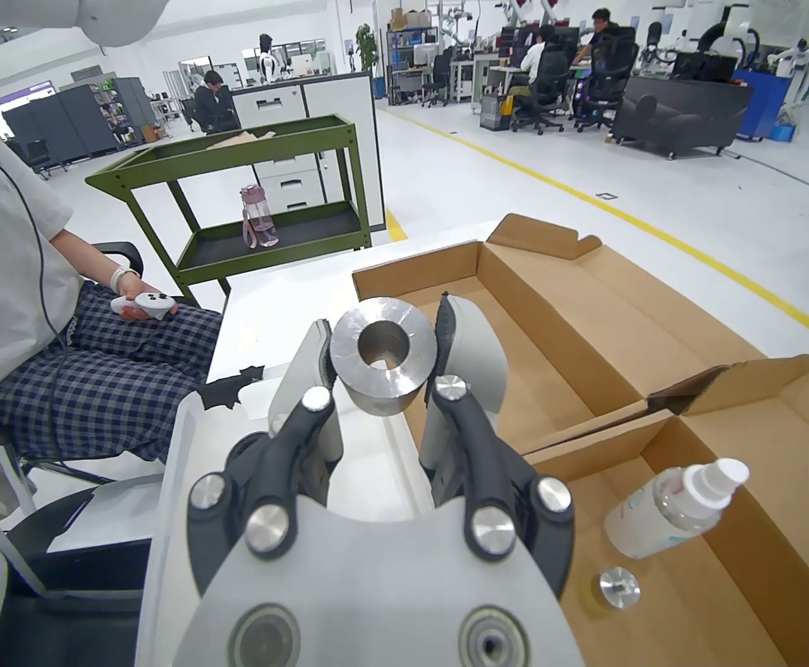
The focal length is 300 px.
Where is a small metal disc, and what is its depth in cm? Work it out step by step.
Position in the image: (620, 588)
Edges: (610, 568), (628, 607)
Size in pixels = sqrt((628 - 610)**2 + (607 - 568)**2) = 43 px
Actual size ~ 2.4 cm
Distance = focal length * actual size / size in pixels = 300 * 2.4 / 43 = 16.7 cm
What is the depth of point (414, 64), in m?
5.06
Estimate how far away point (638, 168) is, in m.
2.51
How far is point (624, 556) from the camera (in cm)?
22.4
